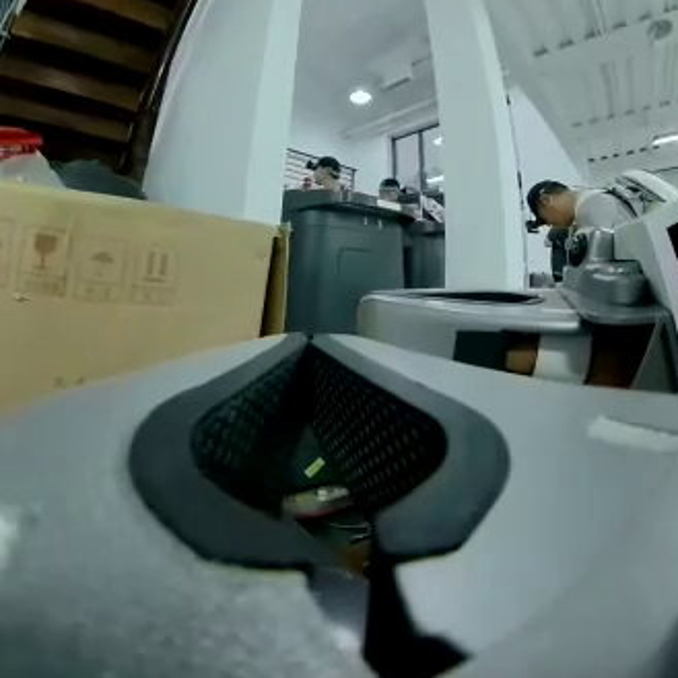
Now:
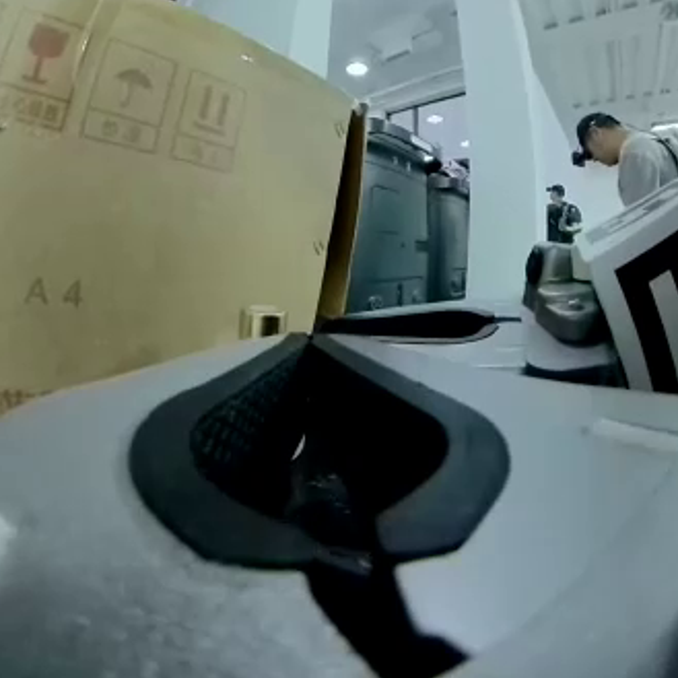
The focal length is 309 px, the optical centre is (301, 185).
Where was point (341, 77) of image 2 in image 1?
[342, 107]
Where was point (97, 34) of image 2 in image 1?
[75, 233]
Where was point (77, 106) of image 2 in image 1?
[69, 280]
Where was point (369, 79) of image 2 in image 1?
[373, 106]
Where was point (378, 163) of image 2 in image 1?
[346, 227]
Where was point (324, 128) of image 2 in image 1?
[246, 258]
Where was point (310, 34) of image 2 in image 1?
[269, 129]
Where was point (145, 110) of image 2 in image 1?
[111, 276]
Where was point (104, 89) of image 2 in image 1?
[84, 268]
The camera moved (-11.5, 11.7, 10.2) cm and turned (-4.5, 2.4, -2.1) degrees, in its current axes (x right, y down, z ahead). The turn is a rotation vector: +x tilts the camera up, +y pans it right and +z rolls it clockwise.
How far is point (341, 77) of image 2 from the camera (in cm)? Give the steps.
Match in image 1: (342, 107)
Lens distortion: small
With the camera's turn undone = (342, 107) rotated by (4.5, -2.4, 2.1) degrees = (333, 82)
Parallax in x = 333 - 341 = -8 px, too small to triangulate
Depth by eye: about 674.2 cm
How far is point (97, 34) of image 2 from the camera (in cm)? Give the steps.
Match in image 1: (75, 233)
Lens distortion: too large to triangulate
Depth by eye: about 16.7 cm
